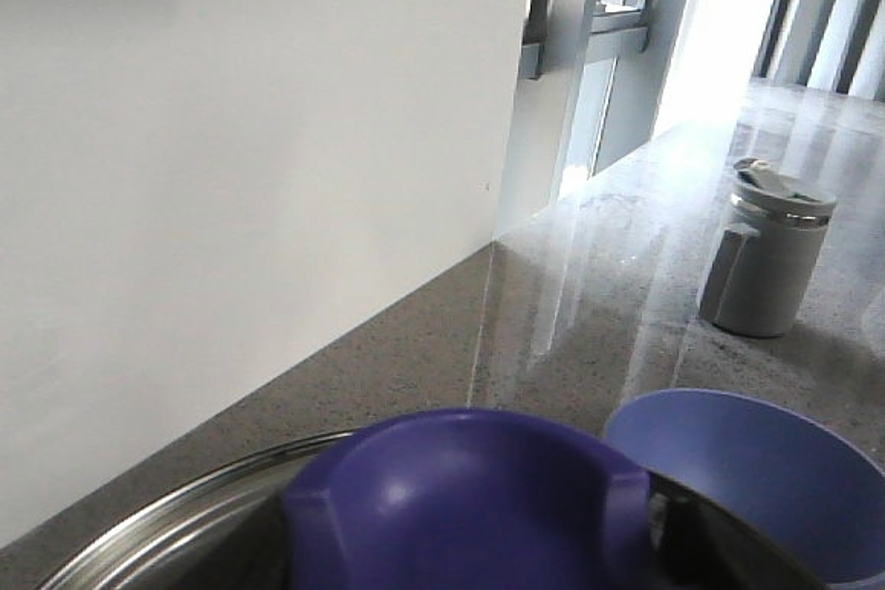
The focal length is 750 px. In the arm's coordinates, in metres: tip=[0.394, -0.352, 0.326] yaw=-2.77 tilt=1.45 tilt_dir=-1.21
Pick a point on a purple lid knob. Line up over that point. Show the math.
Purple lid knob: at (489, 549)
Where the gripper would land: (487, 547)
Gap right in the image ≈ 0.001 m
Gap up in the image ≈ -0.007 m
Image right, in the arm's axes = (cos(yaw), sin(yaw)) = (cos(-2.77), sin(-2.77)) = (-0.932, -0.363)
Image up, in the arm's axes = (-sin(yaw), cos(yaw)) = (0.363, -0.932)
Move = gap right · image right + gap up · image up = 0.001 · (-0.932, -0.363) + (-0.007) · (0.363, -0.932) = (-0.003, 0.006) m
New position = tip + move = (0.394, -0.352) + (-0.003, 0.006) = (0.391, -0.346) m
Length of the move = √((-0.003)² + 0.006²) = 0.007 m
Lined up already (within 0.02 m)? 0.007 < 0.02, so yes
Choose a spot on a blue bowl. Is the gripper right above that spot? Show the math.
Blue bowl: at (780, 470)
Where the gripper would land: (487, 547)
Gap right in the image ≈ 0.191 m
Gap up in the image ≈ 0.262 m
Image right, in the arm's axes = (cos(yaw), sin(yaw)) = (cos(-2.77), sin(-2.77)) = (-0.932, -0.363)
Image up, in the arm's axes = (-sin(yaw), cos(yaw)) = (0.363, -0.932)
Move = gap right · image right + gap up · image up = 0.191 · (-0.932, -0.363) + 0.262 · (0.363, -0.932) = (-0.083, -0.314) m
New position = tip + move = (0.394, -0.352) + (-0.083, -0.314) = (0.311, -0.666) m
Length of the move = √((-0.083)² + (-0.314)²) = 0.325 m
Lined up (within 0.02 m)? 0.325 ≥ 0.02, so no
